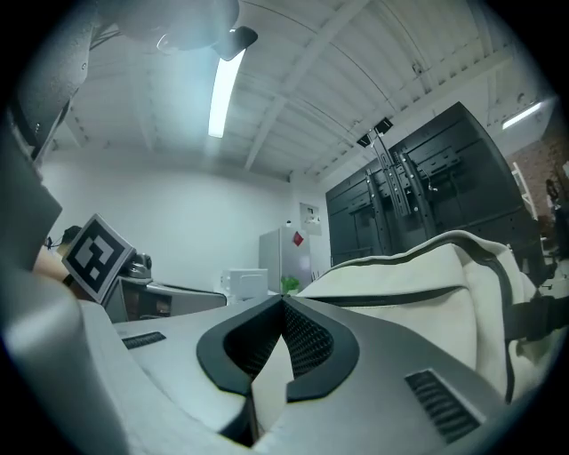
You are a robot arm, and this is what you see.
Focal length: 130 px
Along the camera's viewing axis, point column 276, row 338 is 0.1 m out.
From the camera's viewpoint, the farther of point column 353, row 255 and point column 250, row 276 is point column 250, row 276.
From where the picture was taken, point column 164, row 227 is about 1.5 m away.
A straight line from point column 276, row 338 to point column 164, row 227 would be 2.2 m long.
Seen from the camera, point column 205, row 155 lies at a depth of 2.1 m.
